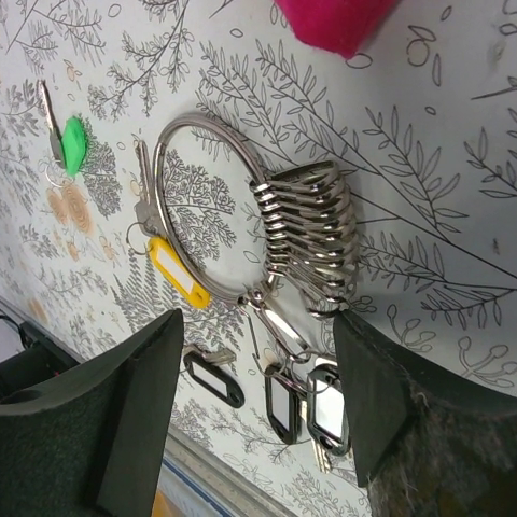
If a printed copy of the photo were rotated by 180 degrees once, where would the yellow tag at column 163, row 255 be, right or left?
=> right
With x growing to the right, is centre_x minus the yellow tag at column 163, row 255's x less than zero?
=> no
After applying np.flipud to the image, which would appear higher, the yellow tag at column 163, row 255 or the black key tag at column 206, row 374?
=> the black key tag
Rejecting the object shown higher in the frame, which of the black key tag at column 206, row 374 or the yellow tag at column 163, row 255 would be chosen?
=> the black key tag
